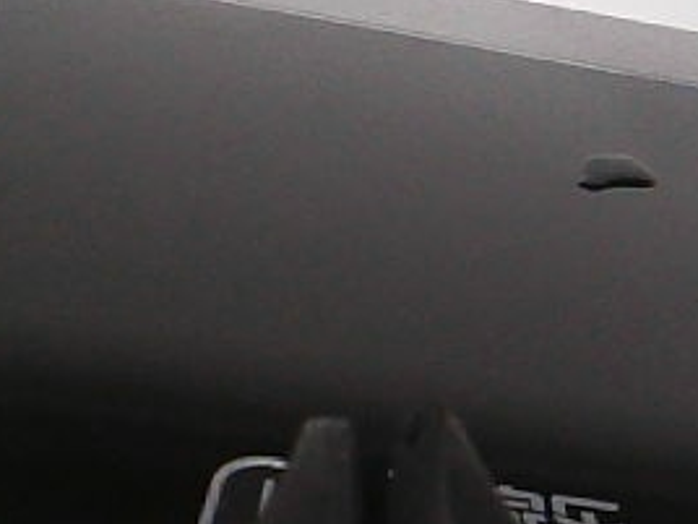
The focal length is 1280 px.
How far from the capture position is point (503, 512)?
0.097 m

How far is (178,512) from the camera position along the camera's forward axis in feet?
0.770

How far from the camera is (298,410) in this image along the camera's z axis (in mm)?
269

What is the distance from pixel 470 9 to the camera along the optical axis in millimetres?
540

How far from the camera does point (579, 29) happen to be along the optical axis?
545 mm

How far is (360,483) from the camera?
0.331ft

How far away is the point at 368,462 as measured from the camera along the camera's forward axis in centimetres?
10.8

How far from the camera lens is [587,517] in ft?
0.830

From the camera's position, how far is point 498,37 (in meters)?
0.510
